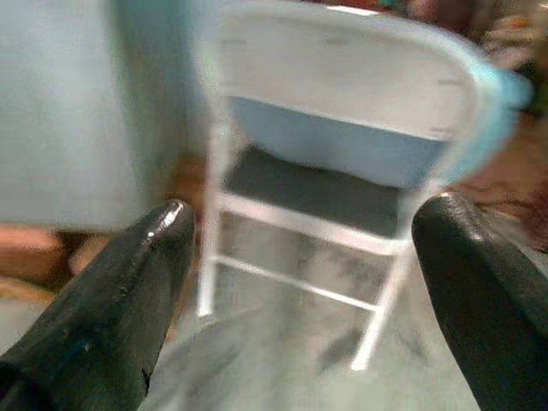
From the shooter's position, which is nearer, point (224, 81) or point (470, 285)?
point (470, 285)

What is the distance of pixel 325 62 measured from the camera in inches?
18.03

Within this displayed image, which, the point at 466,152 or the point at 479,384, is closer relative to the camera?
the point at 479,384

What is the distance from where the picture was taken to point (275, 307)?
2.969 ft

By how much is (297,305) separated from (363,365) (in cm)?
21.8

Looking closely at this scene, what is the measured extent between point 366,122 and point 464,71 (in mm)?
155

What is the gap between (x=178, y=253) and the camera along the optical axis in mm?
85

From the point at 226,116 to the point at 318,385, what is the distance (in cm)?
63.1

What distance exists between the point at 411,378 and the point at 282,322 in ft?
1.09

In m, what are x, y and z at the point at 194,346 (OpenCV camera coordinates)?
(-0.189, 0.356, 0.819)

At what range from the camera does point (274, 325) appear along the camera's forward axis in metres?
0.87

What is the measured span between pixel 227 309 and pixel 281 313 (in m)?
0.14

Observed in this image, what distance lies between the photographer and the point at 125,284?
0.06 meters

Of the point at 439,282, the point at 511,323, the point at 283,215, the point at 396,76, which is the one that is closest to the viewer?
the point at 511,323

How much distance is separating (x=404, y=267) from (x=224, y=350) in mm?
467

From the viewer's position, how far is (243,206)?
0.66 m

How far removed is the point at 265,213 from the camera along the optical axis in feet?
2.13

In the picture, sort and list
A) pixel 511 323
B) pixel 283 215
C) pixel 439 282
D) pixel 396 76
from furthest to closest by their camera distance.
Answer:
pixel 283 215 → pixel 396 76 → pixel 439 282 → pixel 511 323

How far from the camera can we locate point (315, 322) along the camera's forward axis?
2.897 ft

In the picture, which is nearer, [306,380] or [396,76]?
[396,76]

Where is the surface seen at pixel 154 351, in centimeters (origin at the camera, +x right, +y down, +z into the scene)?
(-2.6, 3.4, 7.4)

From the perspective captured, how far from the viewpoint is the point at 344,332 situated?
868 mm

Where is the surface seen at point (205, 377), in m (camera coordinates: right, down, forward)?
(-0.156, 0.410, 0.778)
